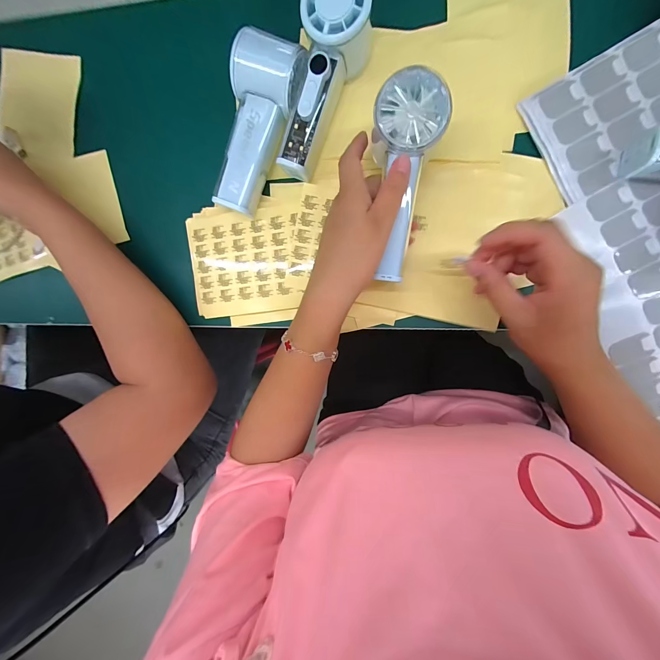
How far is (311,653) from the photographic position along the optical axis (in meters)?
0.149

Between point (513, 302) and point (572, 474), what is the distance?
119 mm

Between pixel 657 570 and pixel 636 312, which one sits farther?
pixel 636 312

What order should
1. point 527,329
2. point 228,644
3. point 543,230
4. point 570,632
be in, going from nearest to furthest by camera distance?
point 570,632 → point 228,644 → point 543,230 → point 527,329

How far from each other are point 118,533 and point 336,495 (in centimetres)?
37.9

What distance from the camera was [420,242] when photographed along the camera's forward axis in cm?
28.9

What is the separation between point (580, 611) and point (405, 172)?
0.273 metres

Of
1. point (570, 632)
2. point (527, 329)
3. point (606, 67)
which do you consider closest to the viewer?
point (570, 632)

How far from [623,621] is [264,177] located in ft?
1.262

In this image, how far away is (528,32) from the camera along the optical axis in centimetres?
26.6

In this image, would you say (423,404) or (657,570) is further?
(423,404)

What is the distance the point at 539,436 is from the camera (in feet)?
0.725

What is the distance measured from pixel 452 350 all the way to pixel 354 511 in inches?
14.09

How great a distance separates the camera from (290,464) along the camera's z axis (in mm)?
285

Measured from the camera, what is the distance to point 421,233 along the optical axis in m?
0.289

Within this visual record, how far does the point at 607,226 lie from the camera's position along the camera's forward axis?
0.874 feet

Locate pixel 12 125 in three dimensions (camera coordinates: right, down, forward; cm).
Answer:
(-37.2, -24.0, 34.7)

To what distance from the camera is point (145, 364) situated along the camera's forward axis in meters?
0.281

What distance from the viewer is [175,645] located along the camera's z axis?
6.21 inches

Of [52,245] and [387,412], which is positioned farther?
[387,412]

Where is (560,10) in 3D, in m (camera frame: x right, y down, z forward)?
(0.206, -0.286, 0.264)

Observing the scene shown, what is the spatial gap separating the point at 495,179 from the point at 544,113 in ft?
0.230

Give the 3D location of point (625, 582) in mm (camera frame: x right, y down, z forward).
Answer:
(144, 123, 144)
